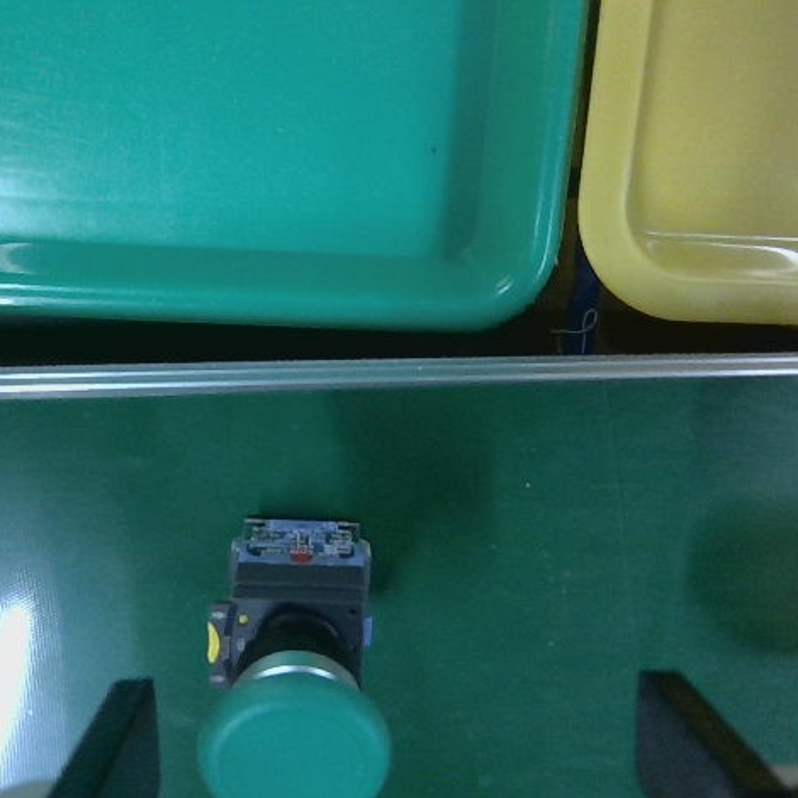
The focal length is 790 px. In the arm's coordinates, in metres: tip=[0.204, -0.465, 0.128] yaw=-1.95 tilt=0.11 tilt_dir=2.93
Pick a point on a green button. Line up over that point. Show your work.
Green button: pixel (292, 742)
Where the gripper would land: (375, 594)
Error right in the image ≈ -0.020 m
Error up in the image ≈ -0.014 m
Image right, in the arm's axes = (cos(yaw), sin(yaw)) = (cos(-1.95), sin(-1.95)) = (-0.370, -0.929)
Image up, in the arm's axes = (-sin(yaw), cos(yaw)) = (0.929, -0.370)
Move = error right × image right + error up × image up = -0.020 × (-0.370, -0.929) + (-0.014) × (0.929, -0.370) = (-0.006, 0.024) m
New position = tip + move = (0.204, -0.465) + (-0.006, 0.024) = (0.198, -0.441) m
Length of the move = √((-0.006)² + 0.024²) = 0.025 m
Already lined up (within 0.02 m)? 0.025 ≥ 0.02, so no
